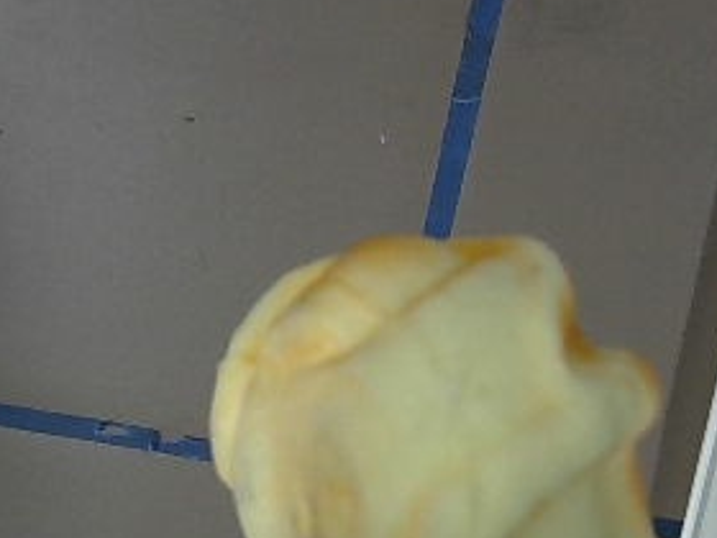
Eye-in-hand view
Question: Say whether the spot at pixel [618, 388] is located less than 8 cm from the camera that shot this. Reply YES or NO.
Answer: NO

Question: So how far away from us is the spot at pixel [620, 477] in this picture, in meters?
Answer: approximately 0.134 m

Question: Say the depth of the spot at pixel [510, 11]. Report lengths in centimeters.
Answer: approximately 40.1 cm

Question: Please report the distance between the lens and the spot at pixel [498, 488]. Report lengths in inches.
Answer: approximately 5.0 in

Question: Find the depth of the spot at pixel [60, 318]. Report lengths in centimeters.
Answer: approximately 44.5 cm

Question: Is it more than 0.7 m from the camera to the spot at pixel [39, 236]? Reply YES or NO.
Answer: NO

